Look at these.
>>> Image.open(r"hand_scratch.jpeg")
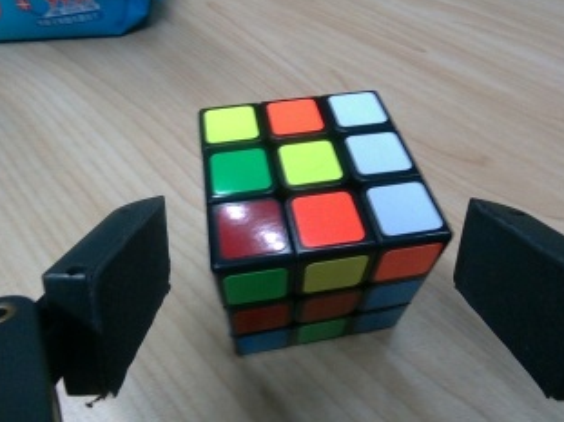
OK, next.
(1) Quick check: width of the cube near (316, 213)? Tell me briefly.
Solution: The real-world width of the cube near (316, 213) is close to 5.1 cm.
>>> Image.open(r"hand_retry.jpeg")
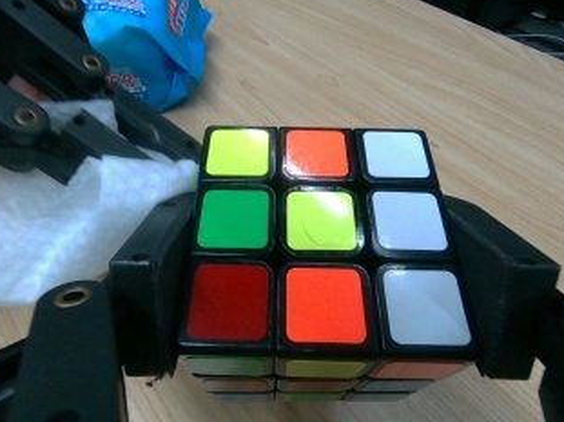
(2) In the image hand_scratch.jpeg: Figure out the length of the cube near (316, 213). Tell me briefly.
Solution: The estimate for the length of the cube near (316, 213) is 7.3 cm.
